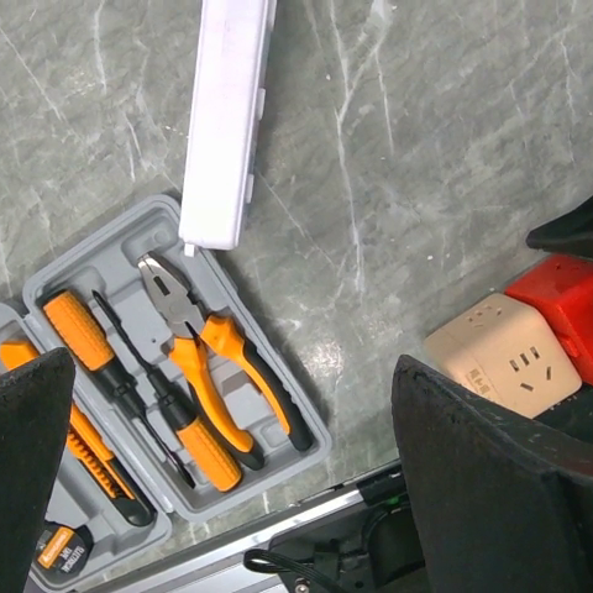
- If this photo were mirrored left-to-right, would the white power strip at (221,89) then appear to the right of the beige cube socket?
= yes
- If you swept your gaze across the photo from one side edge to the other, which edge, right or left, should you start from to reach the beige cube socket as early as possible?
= right
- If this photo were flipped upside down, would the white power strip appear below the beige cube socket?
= yes
